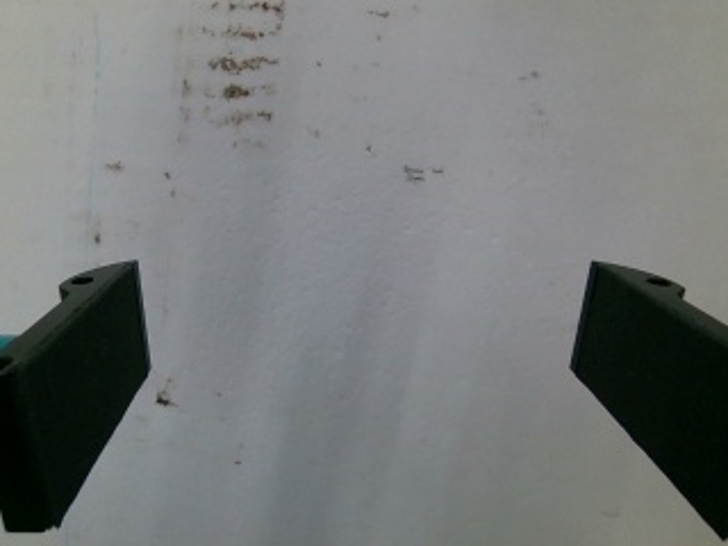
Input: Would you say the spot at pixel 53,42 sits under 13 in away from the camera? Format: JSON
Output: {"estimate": true}
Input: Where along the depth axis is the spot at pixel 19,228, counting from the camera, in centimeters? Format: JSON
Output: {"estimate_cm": 20.3}
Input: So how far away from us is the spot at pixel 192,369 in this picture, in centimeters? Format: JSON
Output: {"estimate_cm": 20.9}
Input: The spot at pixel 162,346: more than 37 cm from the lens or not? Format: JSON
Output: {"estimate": false}
